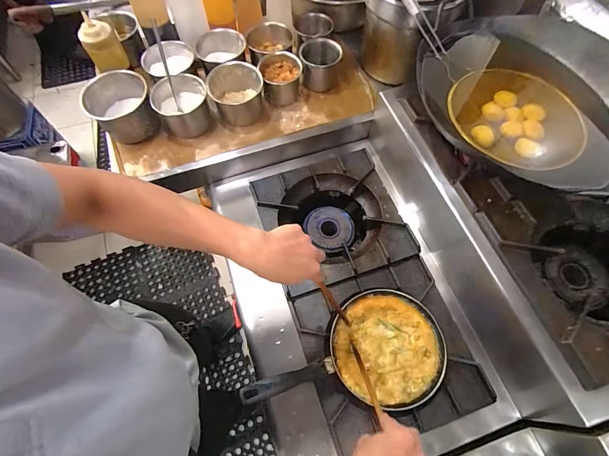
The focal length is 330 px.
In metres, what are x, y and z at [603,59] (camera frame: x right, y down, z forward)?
(0.551, -0.312, 0.613)

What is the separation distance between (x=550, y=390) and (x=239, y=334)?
100.2cm

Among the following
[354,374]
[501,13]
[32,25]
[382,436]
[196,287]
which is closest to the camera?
[382,436]

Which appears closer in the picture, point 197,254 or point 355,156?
point 355,156

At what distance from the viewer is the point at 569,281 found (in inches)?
23.90

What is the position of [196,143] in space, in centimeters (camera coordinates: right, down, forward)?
(-24.7, -19.3, 76.3)

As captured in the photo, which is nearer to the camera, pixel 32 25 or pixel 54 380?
pixel 54 380

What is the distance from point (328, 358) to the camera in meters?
0.59

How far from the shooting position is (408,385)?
0.57 m

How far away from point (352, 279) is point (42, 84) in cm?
217.6

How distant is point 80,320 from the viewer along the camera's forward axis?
324 millimetres

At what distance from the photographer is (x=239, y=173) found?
811 millimetres

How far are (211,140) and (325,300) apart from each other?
0.44 m

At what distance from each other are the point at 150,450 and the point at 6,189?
27.0 cm

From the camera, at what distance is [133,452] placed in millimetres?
294

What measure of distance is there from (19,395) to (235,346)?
1136mm

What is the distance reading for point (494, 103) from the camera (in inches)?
23.69

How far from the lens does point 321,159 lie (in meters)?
0.83

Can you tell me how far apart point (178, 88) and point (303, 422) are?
0.74 meters

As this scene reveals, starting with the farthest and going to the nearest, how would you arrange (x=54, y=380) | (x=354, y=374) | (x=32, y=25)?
(x=32, y=25) → (x=354, y=374) → (x=54, y=380)

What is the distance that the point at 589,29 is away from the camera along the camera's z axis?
24.53 inches

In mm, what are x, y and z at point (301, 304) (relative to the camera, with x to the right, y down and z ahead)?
(-6, 156, 677)

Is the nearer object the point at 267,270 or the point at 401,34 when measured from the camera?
the point at 267,270
